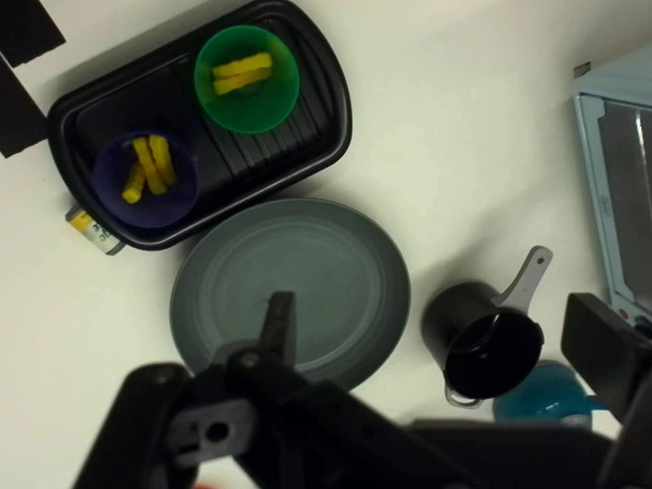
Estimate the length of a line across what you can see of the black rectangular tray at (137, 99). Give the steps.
Actual size ≈ 25.5 cm
Opposite edges: (72, 193), (337, 60)
Apparent size = √((337 − 72)² + (193 − 60)²) = 297 px
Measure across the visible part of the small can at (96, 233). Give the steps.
Actual size ≈ 5.4 cm
Opposite edges: (69, 211), (117, 251)
Apparent size = √((117 − 69)² + (251 − 211)²) = 62 px
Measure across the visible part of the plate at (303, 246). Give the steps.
Actual size ≈ 24.4 cm
Opposite edges: (176, 278), (409, 301)
Apparent size = √((409 − 176)² + (301 − 278)²) = 234 px
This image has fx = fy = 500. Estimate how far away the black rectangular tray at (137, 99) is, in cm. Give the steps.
Distance = focal length × actual size ÷ apparent size = 500 × 25.5 ÷ 297 = 42.9 cm
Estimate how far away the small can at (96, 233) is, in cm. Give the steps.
Distance = focal length × actual size ÷ apparent size = 500 × 5.4 ÷ 62 = 43.5 cm
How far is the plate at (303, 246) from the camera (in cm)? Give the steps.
Distance = focal length × actual size ÷ apparent size = 500 × 24.4 ÷ 234 = 52.1 cm
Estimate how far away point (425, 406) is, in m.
0.653
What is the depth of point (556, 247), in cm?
59.3
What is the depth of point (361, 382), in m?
0.568
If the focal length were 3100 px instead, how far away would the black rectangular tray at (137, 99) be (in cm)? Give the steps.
Distance = focal length × actual size ÷ apparent size = 3100 × 25.5 ÷ 297 = 266.2 cm
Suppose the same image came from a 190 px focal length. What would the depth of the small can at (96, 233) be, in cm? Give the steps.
Distance = focal length × actual size ÷ apparent size = 190 × 5.4 ÷ 62 = 16.5 cm
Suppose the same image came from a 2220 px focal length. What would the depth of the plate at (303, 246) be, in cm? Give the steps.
Distance = focal length × actual size ÷ apparent size = 2220 × 24.4 ÷ 234 = 231.5 cm
